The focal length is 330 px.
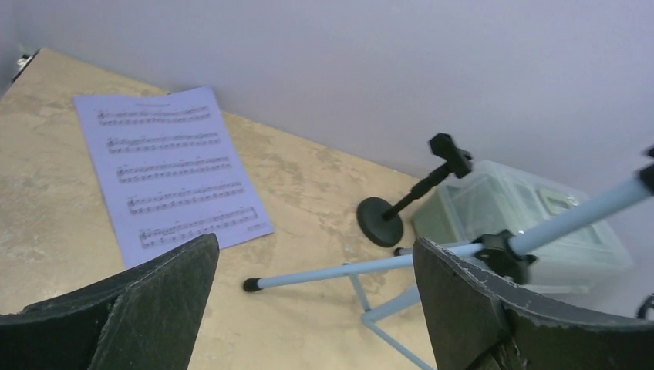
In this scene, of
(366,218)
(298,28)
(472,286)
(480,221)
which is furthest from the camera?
(366,218)

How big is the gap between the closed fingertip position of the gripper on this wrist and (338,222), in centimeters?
47.8

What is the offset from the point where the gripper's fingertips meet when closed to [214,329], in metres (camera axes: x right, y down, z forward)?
(-0.139, 0.155, 0.266)

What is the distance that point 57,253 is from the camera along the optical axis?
374mm

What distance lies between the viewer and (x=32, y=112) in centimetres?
44.7

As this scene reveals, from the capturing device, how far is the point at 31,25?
482mm

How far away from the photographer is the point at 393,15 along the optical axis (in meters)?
0.52

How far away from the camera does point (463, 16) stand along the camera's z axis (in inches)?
20.86

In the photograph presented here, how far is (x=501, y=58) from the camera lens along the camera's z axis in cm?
59.5

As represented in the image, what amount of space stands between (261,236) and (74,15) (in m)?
0.42

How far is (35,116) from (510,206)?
723 mm

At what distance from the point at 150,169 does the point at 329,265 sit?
1.037 ft

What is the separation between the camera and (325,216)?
0.61 meters

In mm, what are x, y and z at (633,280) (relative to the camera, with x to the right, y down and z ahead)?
(667, 208, 726)

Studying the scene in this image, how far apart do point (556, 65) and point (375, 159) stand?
0.39 m

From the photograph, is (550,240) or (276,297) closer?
(550,240)

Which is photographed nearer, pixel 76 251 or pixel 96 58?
pixel 76 251

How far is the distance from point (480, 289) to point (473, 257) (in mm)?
273

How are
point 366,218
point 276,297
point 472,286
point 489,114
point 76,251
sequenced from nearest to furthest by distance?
point 472,286
point 76,251
point 276,297
point 366,218
point 489,114

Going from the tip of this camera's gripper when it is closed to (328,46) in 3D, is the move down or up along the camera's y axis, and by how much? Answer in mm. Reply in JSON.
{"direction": "up", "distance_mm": 259}

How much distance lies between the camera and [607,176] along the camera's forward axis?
2.698 ft

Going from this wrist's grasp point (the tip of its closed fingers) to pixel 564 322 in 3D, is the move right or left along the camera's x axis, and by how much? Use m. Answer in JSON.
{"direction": "right", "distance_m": 0.046}

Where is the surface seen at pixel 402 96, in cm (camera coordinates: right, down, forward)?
(13.8, -17.4, 64.4)

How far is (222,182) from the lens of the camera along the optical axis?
0.54m

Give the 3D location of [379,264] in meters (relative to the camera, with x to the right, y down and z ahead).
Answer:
(0.055, 0.088, 0.374)

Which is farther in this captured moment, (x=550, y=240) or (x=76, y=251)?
(x=76, y=251)

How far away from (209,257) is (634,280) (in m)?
0.95
